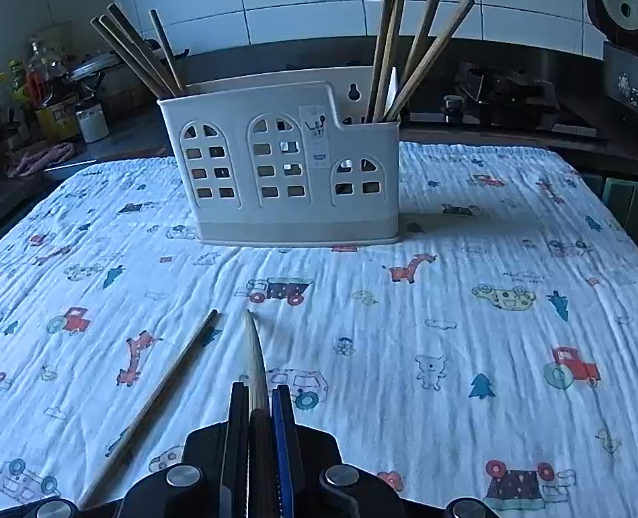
1. Where along the depth axis is the surface at column 554, row 373, counting from the camera?
A: 23 centimetres
B: 5 centimetres
C: 11 centimetres
A
2. Tell me the distance between the camera and the surface at column 209, row 306.
A: 58 centimetres
B: 16 centimetres
C: 31 centimetres
D: 8 centimetres
C
3. Quick one: the surface at column 56, row 282 or the surface at column 521, row 481, which is farther out from the camera?
A: the surface at column 521, row 481
B: the surface at column 56, row 282
B
4. Tell me the depth offset from the surface at column 550, row 388 to the surface at column 202, row 326.
A: 6 centimetres
B: 30 centimetres
C: 14 centimetres
A
